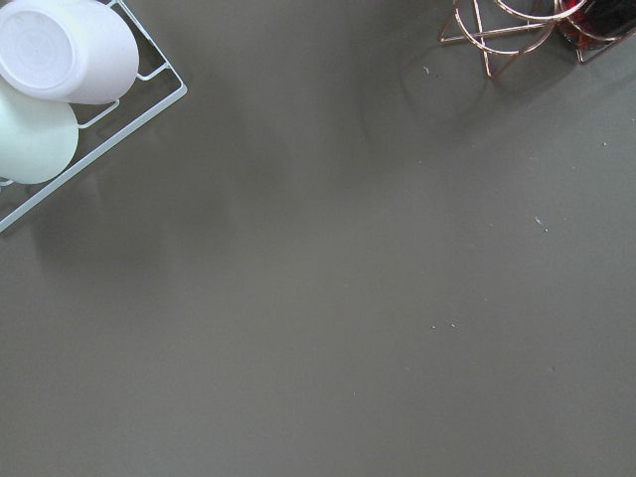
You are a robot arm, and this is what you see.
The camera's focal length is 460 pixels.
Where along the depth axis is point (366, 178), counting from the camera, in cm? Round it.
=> 43
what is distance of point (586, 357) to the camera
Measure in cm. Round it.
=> 43
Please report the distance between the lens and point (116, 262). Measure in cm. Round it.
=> 43
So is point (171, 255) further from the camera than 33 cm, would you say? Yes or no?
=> Yes
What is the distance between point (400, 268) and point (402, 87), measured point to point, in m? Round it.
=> 0.17
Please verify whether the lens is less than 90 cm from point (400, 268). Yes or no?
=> Yes
